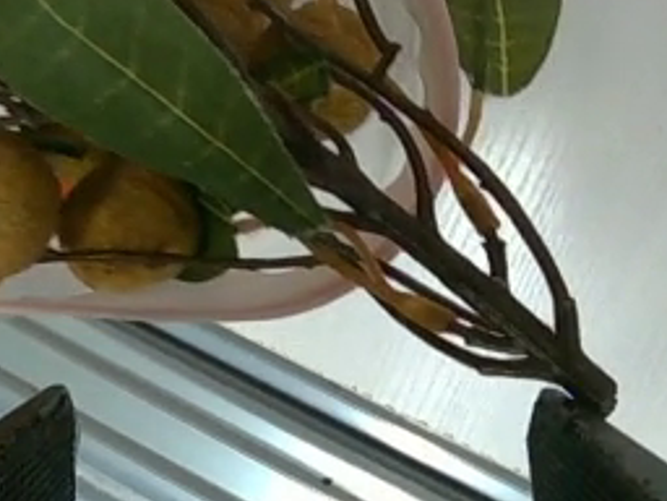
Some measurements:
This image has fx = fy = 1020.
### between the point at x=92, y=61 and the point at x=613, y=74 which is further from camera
The point at x=613, y=74

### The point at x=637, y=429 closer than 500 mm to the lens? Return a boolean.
True

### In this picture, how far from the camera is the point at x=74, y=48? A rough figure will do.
124 mm

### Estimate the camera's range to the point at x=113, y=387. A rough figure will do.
439 mm

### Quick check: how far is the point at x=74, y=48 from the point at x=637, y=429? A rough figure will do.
299 mm

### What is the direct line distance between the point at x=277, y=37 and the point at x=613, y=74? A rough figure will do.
230 mm

